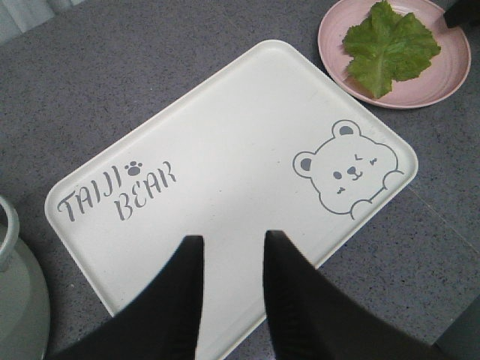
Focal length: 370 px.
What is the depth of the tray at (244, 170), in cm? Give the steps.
Actual size ≈ 38.0 cm
Edges: (104, 304), (335, 85)
Apparent size = √((335 - 104)² + (304 - 85)²) = 318 px
Distance = focal length × actual size / apparent size = 370 × 38.0 / 318 = 44.2 cm
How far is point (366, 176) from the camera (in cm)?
44.6
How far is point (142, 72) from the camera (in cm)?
52.4
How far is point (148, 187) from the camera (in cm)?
44.6
